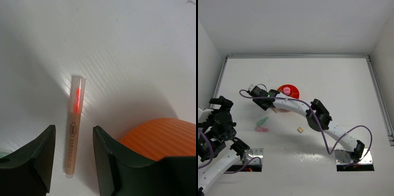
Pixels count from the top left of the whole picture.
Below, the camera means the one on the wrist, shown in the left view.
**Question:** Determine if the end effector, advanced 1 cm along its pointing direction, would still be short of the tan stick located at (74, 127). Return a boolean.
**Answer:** True

